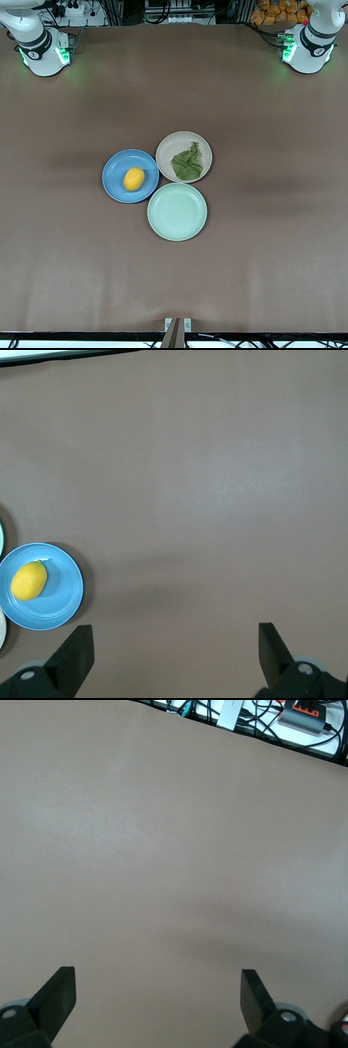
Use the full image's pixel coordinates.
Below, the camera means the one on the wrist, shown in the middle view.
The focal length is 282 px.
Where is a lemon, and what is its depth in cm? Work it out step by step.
Pixel: (28, 580)
Opposite edges: (17, 570), (41, 591)
Size in pixels = √((41 - 17)² + (591 - 570)²) = 32 px
True size ≈ 6.5 cm
Depth = focal length × true size / size in pixels = 282 × 6.5 / 32 = 57.3 cm
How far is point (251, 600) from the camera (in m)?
0.648
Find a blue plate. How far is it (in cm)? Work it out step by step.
Pixel: (63, 593)
Opposite edges: (7, 554), (70, 618)
Size in pixels = √((70 - 7)² + (618 - 554)²) = 90 px
True size ≈ 20.1 cm
Depth = focal length × true size / size in pixels = 282 × 20.1 / 90 = 63.0 cm
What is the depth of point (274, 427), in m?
0.628
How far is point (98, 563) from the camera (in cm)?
64.5
